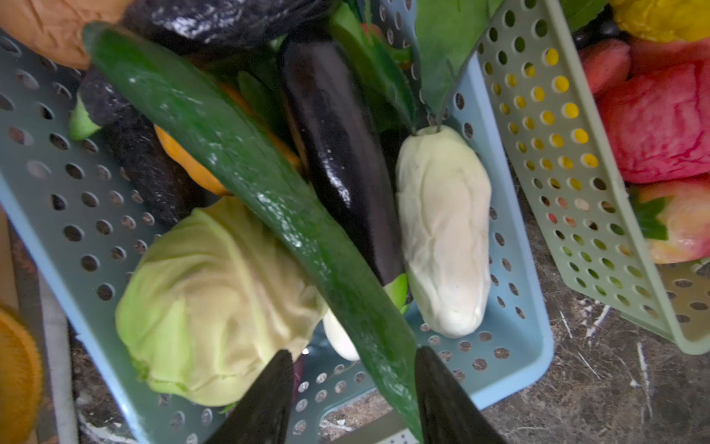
Comparing how far point (323, 276) and point (366, 24) are from the camera, the farther is point (366, 24).
Point (621, 257) is at a depth of 15.8 cm.
Seen from the camera, point (371, 169) lies at a depth of 12.1 cm.
The depth at point (211, 356) is 10.0 cm.
Of the two, point (573, 395) and point (122, 20), the one nearest the camera is point (122, 20).
